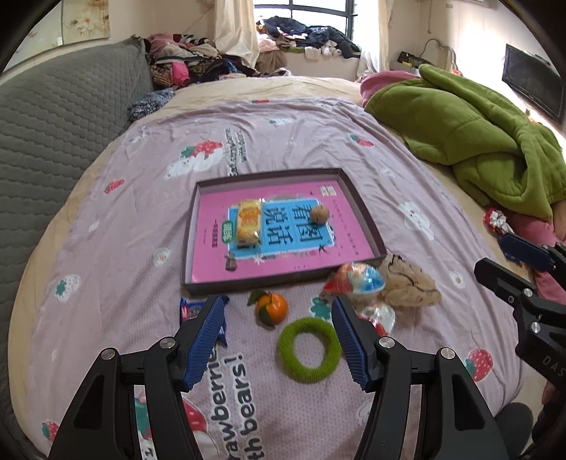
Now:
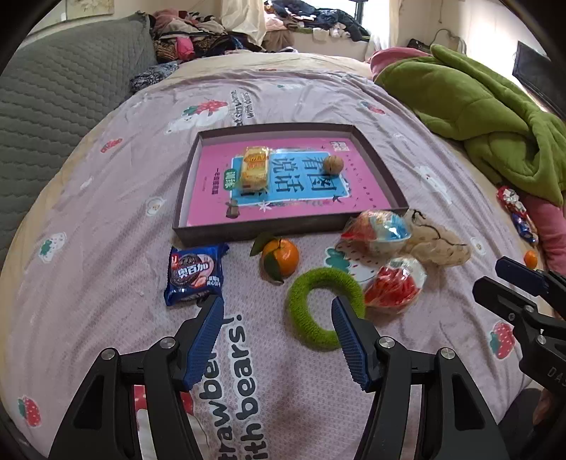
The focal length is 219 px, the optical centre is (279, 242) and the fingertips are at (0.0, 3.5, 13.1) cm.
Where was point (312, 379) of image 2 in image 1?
[299, 404]
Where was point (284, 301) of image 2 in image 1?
[276, 344]
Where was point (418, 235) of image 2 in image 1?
[393, 282]
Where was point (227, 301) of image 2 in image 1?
[230, 344]
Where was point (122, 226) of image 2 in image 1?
[134, 276]
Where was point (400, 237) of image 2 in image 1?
[374, 289]
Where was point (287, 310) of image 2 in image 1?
[278, 351]
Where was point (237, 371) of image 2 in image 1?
[240, 399]
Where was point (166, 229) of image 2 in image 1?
[174, 279]
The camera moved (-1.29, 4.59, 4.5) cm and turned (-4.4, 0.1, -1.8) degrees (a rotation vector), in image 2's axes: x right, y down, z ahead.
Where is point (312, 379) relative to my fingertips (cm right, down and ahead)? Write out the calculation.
Same point in image 1: (299, 404)
Lens distortion: too large to triangulate
Depth ≈ 16.2 cm
Right of the camera ≈ 2.9 cm
Down from the camera ≈ 11.8 cm
From the fingertips = (right, down, depth) − fingertips = (2.9, 11.8, 16.2) − (0.0, 3.5, 13.1) = (2.9, 8.3, 3.1) cm
Between the fingers? no
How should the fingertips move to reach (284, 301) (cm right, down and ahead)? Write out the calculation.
Same point in image 1: (276, 344)
Lens distortion: too large to triangulate
Depth ≈ 21.1 cm
Right of the camera = (x − centre x) × depth / focal length = (284 − 279) × 21.1 / 219 = 0.5 cm
Down from the camera = (y − centre y) × depth / focal length = (301 − 242) × 21.1 / 219 = 5.7 cm
From the fingertips = (right, down, depth) − fingertips = (0.5, 5.7, 21.1) − (0.0, 3.5, 13.1) = (0.5, 2.2, 8.0) cm
Between the fingers? no
